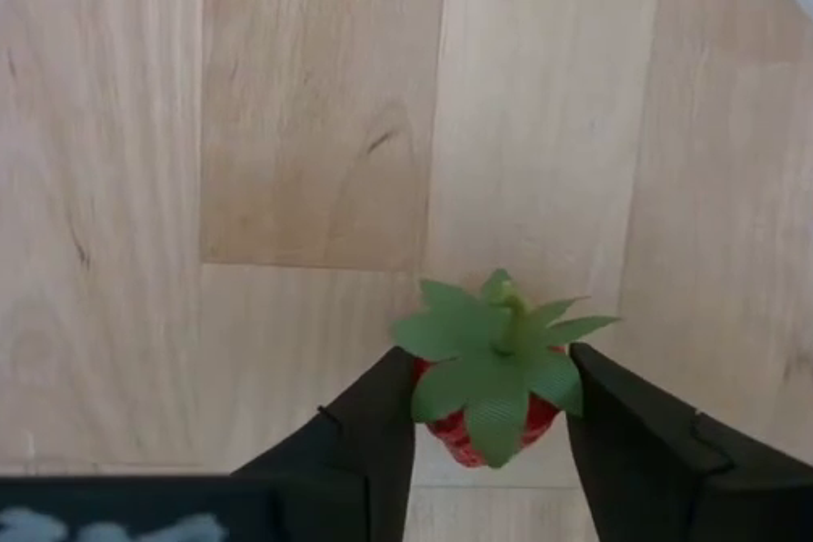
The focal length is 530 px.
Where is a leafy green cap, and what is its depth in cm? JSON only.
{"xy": [488, 381], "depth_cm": 9.3}
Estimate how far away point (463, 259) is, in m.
0.12
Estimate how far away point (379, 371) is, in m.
0.09
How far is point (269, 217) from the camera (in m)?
0.11
